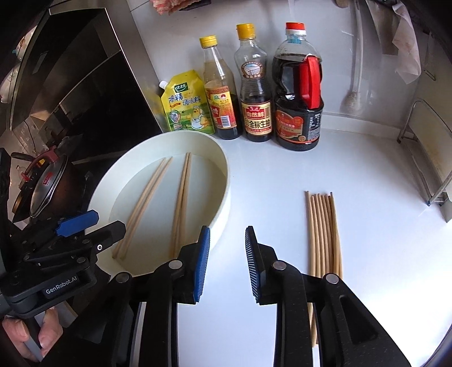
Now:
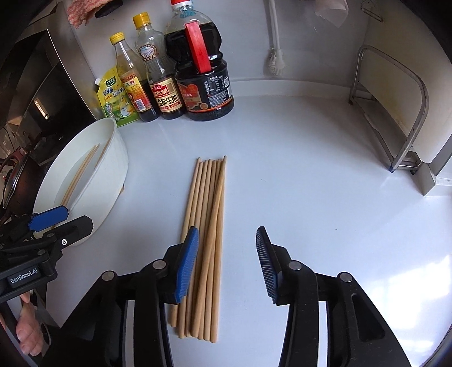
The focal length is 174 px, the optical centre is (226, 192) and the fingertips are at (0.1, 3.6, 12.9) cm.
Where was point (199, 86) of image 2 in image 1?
[305, 120]
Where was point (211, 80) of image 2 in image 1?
[315, 116]
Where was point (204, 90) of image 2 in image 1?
[308, 125]
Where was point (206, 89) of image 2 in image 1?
[309, 124]
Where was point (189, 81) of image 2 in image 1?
[296, 113]
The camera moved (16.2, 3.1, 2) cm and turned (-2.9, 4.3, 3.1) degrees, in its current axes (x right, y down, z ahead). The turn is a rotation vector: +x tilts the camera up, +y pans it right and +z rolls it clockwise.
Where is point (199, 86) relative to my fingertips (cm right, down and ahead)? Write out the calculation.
Same point in image 1: (305, 120)
Lens distortion: too large to triangulate
Estimated depth ≈ 25.8 cm
Right of the camera ≈ -4.8 cm
Down from the camera ≈ -18.2 cm
Offset = (right, down, depth) - fingertips = (-4.8, -18.2, 25.8) - (0.1, 3.6, 12.9) = (-4.9, -21.8, 12.9) cm
Between the fingers? no
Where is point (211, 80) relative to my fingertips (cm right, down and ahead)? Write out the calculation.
Same point in image 1: (315, 116)
Lens distortion: too large to triangulate
Estimated depth ≈ 25.2 cm
Right of the camera ≈ -2.6 cm
Down from the camera ≈ -19.2 cm
Offset = (right, down, depth) - fingertips = (-2.6, -19.2, 25.2) - (0.1, 3.6, 12.9) = (-2.7, -22.8, 12.3) cm
Between the fingers? no
